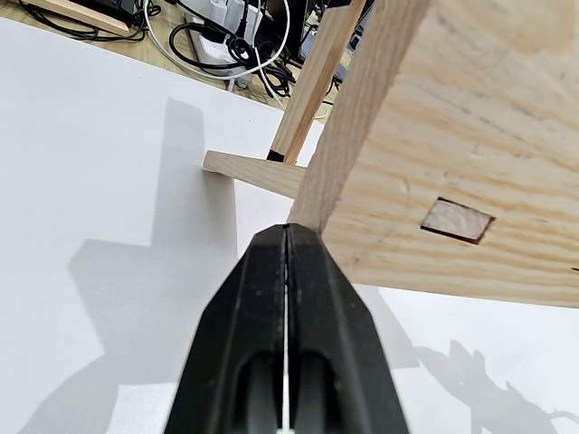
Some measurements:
Is the spot at pixel [85, 353] less than 11 centimeters out from the lens? (yes/no) -> No
Work out how far the leg at pixel [312, 81] is from the crossbar at pixel [254, 174]. I need it in cm. Leave out the unit. -> 9.0
Okay, the spot at pixel [437, 347] versus the spot at pixel [507, 51]: which one's closer to the camera? -> spot at pixel [507, 51]
Depth ordering question: the spot at pixel [409, 189] in front of the spot at pixel [162, 251] relative to the camera? (yes/no) -> Yes
